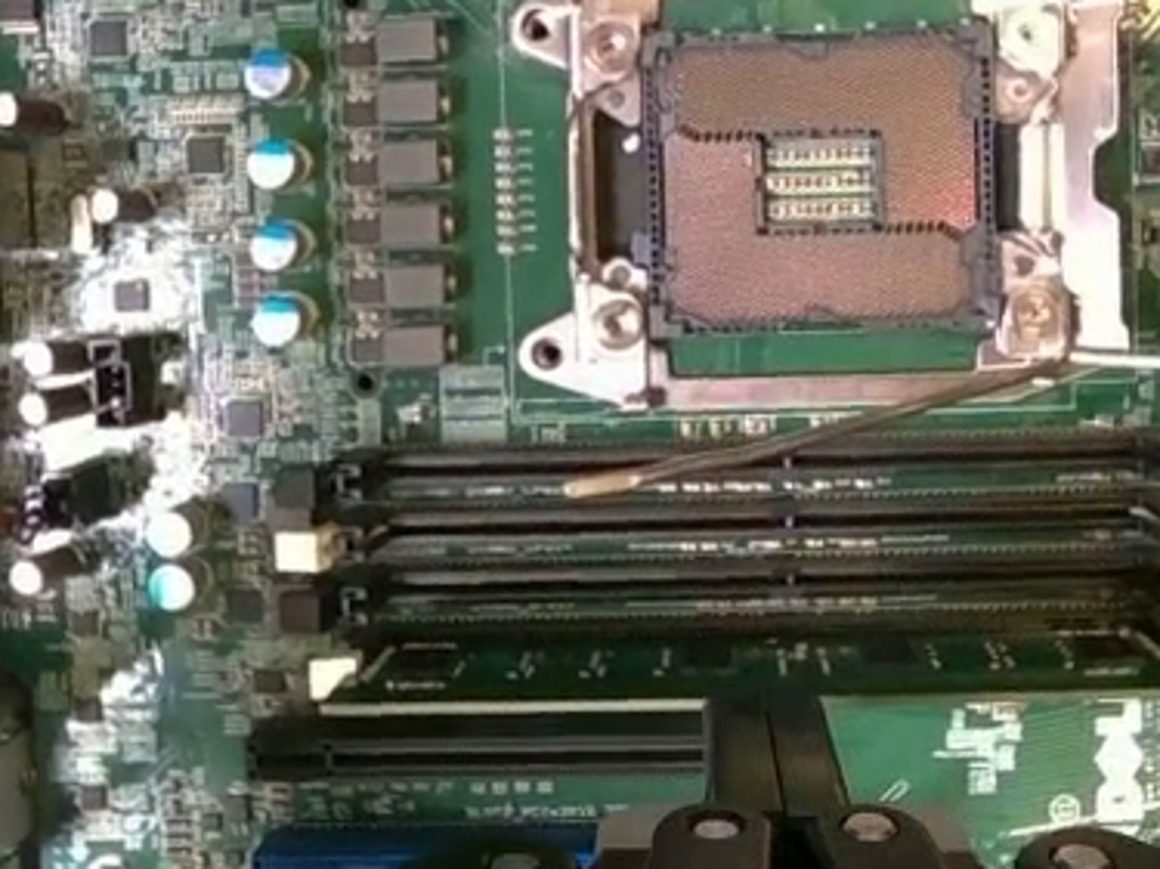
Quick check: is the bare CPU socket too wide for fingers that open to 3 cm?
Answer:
yes
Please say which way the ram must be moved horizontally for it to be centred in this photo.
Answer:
left
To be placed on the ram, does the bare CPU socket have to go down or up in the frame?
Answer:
down
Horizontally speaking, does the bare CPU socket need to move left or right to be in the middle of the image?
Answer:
left
